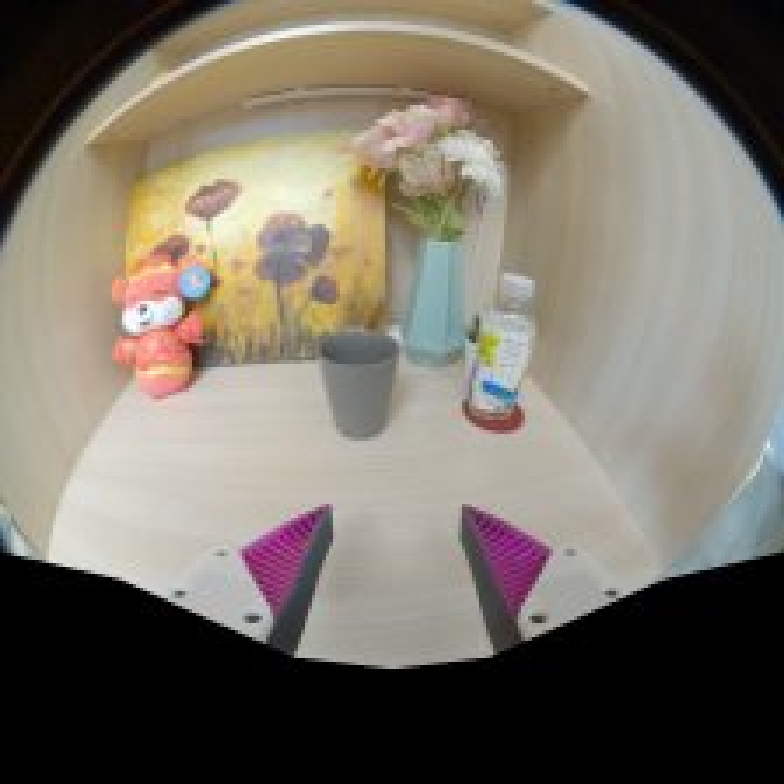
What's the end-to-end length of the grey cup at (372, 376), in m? 0.124 meters
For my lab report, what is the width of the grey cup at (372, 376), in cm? 6.3 centimeters
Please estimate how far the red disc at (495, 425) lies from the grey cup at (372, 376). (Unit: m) 0.182 meters
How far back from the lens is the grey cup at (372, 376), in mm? 289 millimeters
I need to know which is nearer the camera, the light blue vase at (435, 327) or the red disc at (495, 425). The red disc
